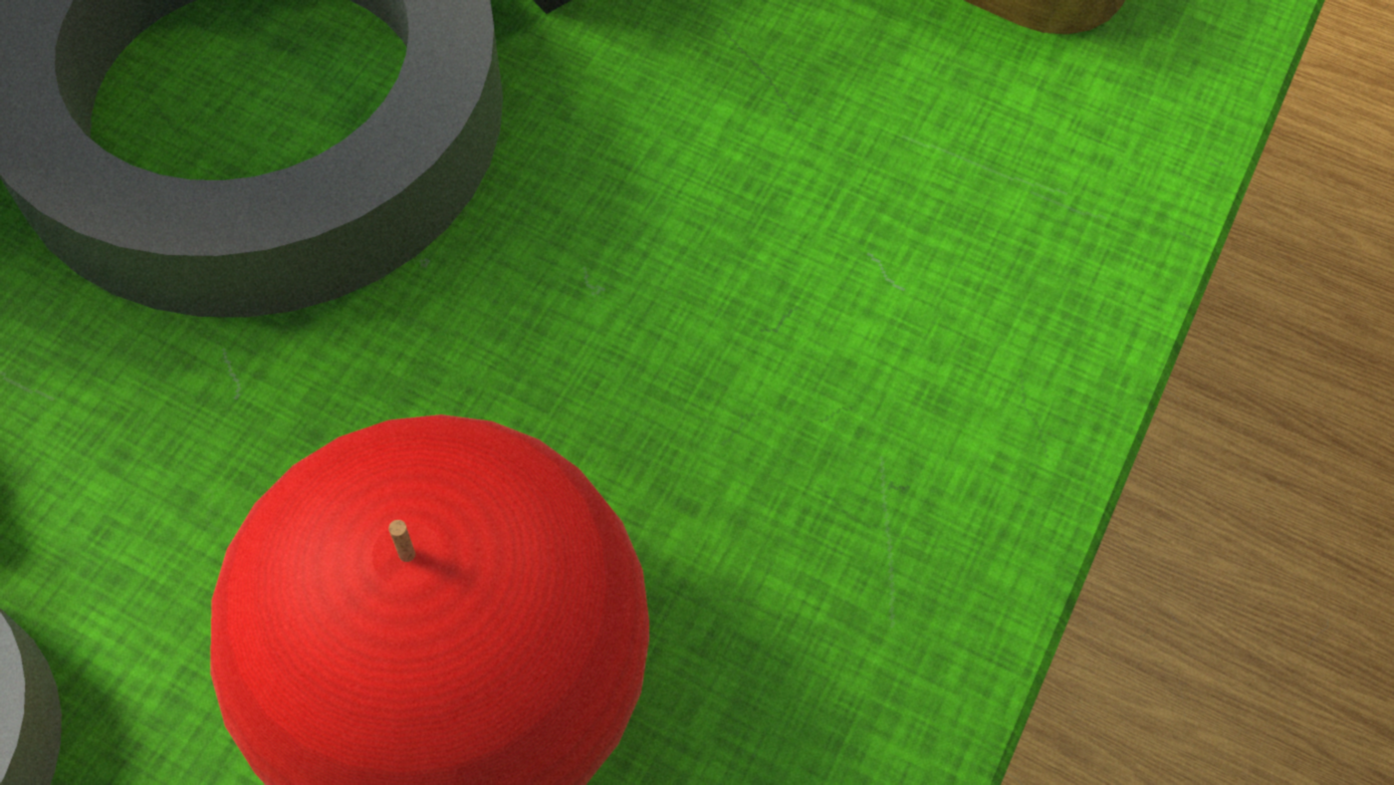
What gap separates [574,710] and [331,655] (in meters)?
0.038

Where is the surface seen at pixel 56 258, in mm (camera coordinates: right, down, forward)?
(-140, -29, 331)

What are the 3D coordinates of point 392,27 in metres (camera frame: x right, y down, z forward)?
(-0.073, -0.087, 0.364)

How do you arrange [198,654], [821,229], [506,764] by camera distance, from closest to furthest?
[506,764] < [198,654] < [821,229]

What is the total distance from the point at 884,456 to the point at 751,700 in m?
0.059

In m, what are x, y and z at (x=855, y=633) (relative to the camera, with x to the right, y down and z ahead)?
(0.031, 0.047, 0.296)

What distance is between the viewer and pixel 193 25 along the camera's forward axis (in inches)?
14.32

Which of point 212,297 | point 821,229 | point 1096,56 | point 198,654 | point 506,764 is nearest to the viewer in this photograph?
point 506,764

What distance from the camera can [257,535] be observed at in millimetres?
239

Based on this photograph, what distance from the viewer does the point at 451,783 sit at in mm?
228

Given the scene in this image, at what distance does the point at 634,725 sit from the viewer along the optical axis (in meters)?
0.286

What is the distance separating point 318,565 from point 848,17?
0.207 meters

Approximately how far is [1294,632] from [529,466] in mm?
934

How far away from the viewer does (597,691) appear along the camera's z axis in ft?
0.781

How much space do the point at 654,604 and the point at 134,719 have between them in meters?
0.100

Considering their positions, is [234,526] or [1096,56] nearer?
[234,526]

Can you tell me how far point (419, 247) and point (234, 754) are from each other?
115mm

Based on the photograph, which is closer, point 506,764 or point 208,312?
point 506,764

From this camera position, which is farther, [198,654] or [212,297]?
[212,297]

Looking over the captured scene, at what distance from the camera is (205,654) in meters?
0.290

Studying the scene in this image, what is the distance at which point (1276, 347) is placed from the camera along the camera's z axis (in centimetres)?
116.3

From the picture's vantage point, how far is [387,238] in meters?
0.322

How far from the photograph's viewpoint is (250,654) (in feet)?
0.759
